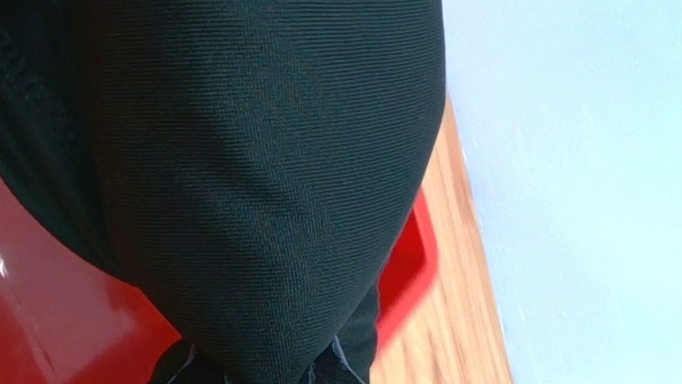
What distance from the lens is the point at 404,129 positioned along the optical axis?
0.116 meters

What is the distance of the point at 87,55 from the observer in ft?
0.339

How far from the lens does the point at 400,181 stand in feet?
0.385

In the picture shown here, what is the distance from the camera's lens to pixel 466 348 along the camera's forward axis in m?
0.565

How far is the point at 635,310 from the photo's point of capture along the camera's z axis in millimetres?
552

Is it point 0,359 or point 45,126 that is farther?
point 0,359

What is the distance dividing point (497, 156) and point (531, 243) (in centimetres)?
8.1

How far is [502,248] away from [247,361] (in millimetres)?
516

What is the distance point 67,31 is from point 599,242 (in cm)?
51.1

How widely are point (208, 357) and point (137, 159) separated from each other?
0.034 metres

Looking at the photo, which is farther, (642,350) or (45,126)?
(642,350)

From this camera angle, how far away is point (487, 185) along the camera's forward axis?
0.576 m

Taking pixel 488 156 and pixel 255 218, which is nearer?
pixel 255 218

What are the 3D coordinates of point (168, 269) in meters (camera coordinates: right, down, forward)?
(-0.027, 0.012, 0.100)

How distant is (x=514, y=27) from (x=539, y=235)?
0.173 m

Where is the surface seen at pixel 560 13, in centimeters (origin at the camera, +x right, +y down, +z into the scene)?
(15.7, -12.8, 50.1)

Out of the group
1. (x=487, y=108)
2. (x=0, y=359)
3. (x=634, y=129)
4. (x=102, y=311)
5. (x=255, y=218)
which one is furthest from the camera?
(x=487, y=108)

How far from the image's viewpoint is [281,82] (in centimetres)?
10.0

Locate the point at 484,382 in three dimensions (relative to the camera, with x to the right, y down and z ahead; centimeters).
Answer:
(12.9, 17.3, 59.2)

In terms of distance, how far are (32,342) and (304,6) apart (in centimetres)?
19.1

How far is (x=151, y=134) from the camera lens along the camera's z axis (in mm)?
99

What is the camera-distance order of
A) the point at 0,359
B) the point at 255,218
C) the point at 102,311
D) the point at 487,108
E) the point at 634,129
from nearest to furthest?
the point at 255,218 < the point at 0,359 < the point at 102,311 < the point at 634,129 < the point at 487,108

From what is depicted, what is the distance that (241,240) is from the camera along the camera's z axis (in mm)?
98
